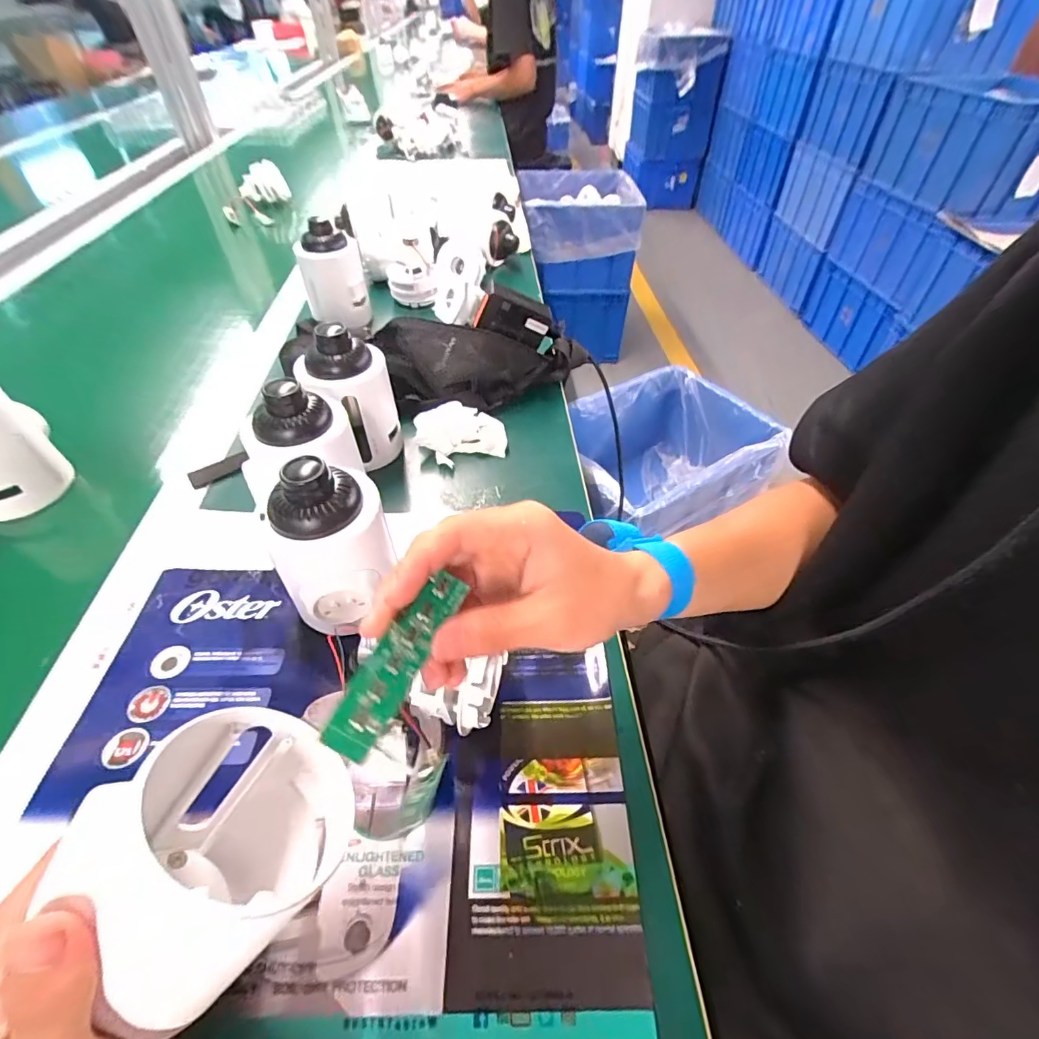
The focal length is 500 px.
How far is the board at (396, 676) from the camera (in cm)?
20.5
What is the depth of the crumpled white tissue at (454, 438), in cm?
49.7
